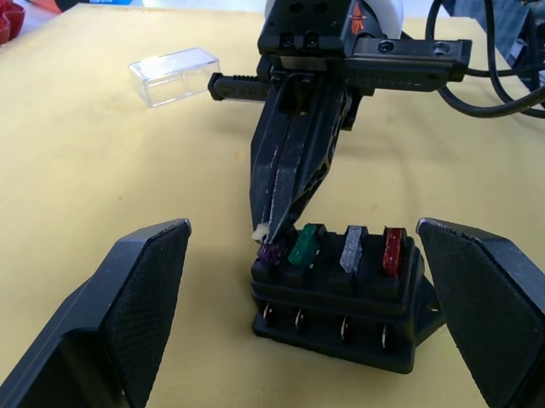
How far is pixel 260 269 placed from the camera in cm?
12.6

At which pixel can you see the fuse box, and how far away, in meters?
[337, 294], 0.119 meters

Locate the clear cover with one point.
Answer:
[174,76]

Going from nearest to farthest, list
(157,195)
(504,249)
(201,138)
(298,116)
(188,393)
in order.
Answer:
1. (504,249)
2. (188,393)
3. (298,116)
4. (157,195)
5. (201,138)

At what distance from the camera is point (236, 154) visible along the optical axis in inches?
8.44

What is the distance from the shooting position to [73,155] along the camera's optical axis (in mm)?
214

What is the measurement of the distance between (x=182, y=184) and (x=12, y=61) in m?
0.26

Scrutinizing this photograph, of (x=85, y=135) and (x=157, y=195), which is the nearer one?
(x=157, y=195)

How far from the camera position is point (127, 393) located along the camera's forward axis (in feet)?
0.21

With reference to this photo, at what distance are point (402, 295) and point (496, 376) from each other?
46 millimetres

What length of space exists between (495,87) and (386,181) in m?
0.15

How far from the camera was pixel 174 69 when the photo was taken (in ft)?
0.84

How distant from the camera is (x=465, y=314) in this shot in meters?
0.08

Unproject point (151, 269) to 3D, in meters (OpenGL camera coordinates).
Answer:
(-0.027, -0.014, -0.074)

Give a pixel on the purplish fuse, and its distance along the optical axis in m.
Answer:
(272, 252), 0.131 m

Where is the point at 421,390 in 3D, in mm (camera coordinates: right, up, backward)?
(54, -67, -118)

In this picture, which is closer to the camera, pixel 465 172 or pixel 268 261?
pixel 268 261

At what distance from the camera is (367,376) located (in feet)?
0.40

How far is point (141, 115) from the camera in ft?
0.81

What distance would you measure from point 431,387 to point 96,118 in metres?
0.26
